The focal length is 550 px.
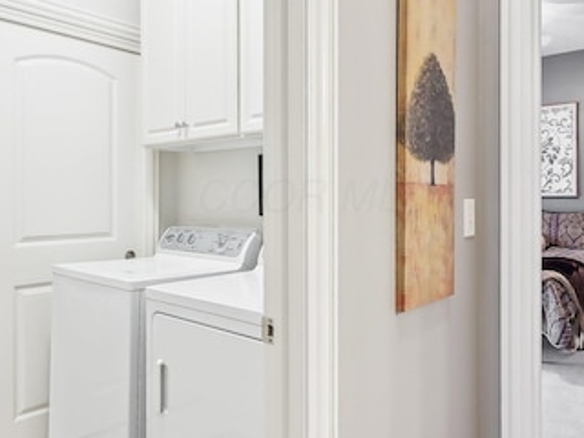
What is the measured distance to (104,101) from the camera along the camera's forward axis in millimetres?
2863

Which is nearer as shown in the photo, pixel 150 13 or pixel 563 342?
pixel 150 13

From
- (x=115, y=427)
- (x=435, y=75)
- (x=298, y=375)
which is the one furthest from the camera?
(x=115, y=427)

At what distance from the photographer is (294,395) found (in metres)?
1.26

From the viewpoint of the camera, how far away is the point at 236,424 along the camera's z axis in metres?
1.62

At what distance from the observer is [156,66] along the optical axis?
2748 millimetres

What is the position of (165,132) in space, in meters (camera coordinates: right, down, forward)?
(-0.62, -0.43, 2.72)

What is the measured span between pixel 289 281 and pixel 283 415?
0.31 meters

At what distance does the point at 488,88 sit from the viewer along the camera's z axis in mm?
1817

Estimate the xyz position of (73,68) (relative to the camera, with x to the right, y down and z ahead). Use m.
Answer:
(-1.07, -0.75, 2.75)

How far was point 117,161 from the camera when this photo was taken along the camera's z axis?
115 inches

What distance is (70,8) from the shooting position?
2.69 metres

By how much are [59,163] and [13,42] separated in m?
0.58

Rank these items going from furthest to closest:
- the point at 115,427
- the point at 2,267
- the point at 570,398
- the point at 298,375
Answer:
the point at 570,398, the point at 2,267, the point at 115,427, the point at 298,375

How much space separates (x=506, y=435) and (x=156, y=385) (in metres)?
1.15

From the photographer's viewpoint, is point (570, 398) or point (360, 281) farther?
point (570, 398)

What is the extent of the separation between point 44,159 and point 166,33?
32.9 inches

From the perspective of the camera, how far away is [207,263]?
8.43 ft

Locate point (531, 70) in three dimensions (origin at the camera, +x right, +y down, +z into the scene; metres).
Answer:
(0.77, -0.48, 1.72)

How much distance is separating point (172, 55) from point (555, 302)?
288 cm

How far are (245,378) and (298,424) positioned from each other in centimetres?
35

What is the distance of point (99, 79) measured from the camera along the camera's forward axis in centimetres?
284

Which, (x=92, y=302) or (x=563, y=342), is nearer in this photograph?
(x=92, y=302)
